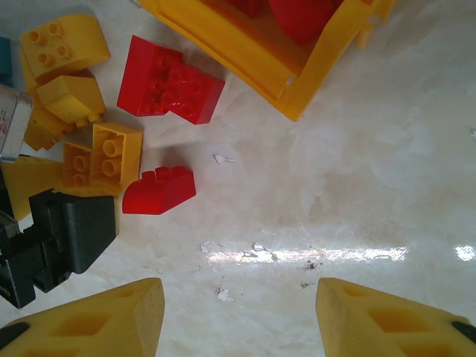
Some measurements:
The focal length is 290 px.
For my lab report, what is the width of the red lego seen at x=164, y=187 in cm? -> About 5 cm
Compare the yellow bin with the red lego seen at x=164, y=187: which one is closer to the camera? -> The yellow bin
